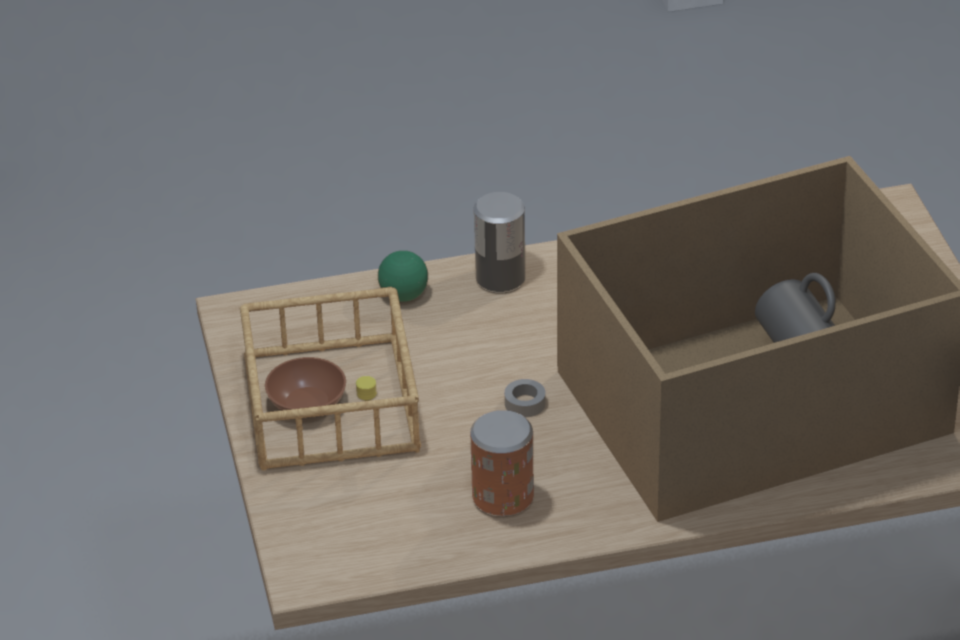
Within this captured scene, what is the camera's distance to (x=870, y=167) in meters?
5.158

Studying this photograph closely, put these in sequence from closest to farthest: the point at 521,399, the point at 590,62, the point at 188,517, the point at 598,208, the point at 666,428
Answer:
the point at 666,428
the point at 521,399
the point at 188,517
the point at 598,208
the point at 590,62

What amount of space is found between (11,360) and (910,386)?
199.9 centimetres

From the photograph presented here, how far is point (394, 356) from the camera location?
3483 mm

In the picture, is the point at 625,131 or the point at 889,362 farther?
the point at 625,131

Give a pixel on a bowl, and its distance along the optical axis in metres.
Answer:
[305,383], 3.448 metres

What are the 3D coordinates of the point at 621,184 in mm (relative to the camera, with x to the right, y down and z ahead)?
(265, -254, 5133)

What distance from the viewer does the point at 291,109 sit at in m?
5.345

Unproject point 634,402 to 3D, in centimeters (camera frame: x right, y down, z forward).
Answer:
(18.1, 9.7, 321.6)

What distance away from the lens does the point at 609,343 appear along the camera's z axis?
324.7cm

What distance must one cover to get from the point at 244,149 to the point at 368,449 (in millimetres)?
1989

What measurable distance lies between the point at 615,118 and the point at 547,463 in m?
2.053

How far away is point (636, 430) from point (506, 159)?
2019 millimetres

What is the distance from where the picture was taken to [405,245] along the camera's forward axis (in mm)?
5002

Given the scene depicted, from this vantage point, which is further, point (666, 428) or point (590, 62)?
point (590, 62)

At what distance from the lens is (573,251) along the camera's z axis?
3.298 meters

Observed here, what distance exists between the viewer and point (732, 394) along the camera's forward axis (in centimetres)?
316.8

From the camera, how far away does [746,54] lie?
5.460 metres
